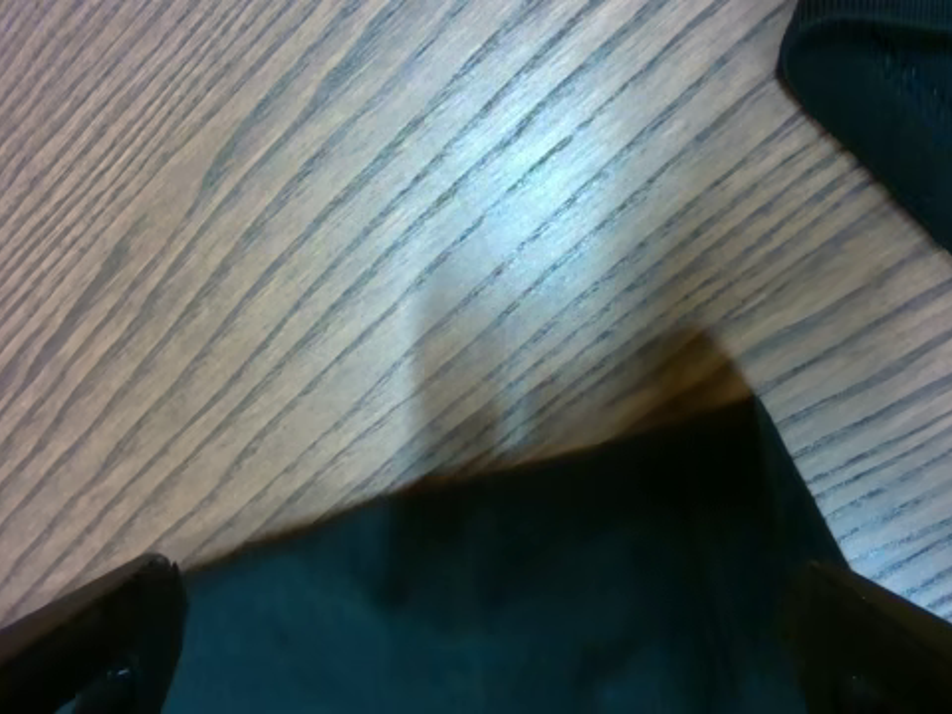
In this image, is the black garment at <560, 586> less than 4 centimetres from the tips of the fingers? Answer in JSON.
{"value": false}
